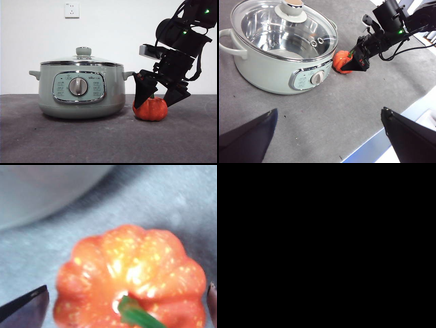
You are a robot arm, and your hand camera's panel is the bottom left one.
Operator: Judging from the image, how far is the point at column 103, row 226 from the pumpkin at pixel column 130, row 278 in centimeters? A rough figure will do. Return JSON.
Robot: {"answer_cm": 8}
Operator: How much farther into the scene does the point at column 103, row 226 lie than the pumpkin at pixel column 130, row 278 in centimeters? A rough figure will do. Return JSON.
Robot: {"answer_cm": 7}
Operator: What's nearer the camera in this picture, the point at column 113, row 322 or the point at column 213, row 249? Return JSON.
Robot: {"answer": "point at column 113, row 322"}
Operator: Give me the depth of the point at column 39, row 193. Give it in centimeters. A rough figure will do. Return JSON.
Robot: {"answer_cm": 16}
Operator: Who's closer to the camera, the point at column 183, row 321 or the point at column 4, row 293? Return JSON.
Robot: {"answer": "point at column 183, row 321"}
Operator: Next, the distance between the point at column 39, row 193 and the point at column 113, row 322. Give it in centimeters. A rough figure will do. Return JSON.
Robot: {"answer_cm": 10}
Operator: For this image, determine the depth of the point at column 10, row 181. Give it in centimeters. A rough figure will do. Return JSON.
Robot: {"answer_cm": 18}
